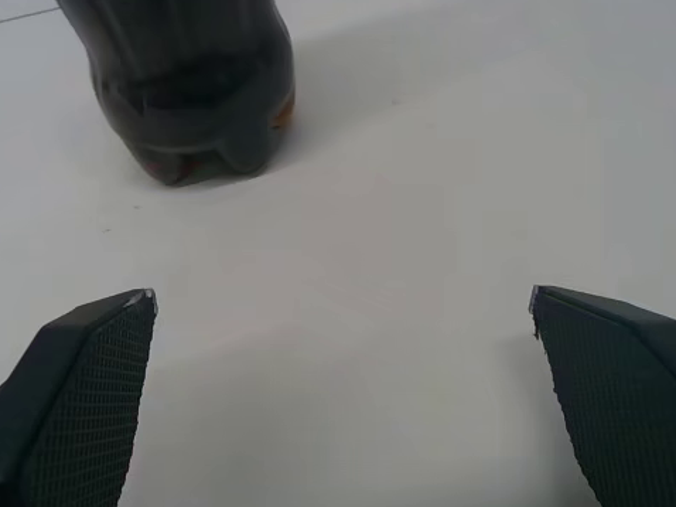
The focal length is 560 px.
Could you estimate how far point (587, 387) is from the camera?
86 mm

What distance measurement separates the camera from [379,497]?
0.342 ft

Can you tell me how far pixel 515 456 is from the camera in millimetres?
105

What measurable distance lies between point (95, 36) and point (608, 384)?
13.2 centimetres

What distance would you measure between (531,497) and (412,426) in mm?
24

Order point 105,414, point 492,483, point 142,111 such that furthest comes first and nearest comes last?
point 142,111
point 492,483
point 105,414

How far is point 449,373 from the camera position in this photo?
0.12 meters

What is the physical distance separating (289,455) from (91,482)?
44 millimetres

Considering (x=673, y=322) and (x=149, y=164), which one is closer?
(x=673, y=322)

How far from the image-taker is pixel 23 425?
5.8 cm

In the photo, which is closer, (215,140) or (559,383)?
(559,383)

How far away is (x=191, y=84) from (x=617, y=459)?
0.13 metres

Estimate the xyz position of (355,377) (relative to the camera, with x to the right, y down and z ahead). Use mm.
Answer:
(4, 26, 119)

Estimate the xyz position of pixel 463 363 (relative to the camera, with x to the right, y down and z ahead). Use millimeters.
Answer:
(26, 23, 118)

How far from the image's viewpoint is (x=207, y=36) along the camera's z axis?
0.14 meters

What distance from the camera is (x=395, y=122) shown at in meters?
0.18

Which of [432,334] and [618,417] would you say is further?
[432,334]

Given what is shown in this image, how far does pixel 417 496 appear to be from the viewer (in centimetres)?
10.4

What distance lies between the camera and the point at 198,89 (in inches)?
5.80

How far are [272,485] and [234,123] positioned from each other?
0.325 feet

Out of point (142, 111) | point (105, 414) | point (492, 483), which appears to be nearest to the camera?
point (105, 414)

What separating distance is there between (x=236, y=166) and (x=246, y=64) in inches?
1.24

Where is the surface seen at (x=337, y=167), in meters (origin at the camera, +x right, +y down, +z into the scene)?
(0.000, -0.026, 0.169)
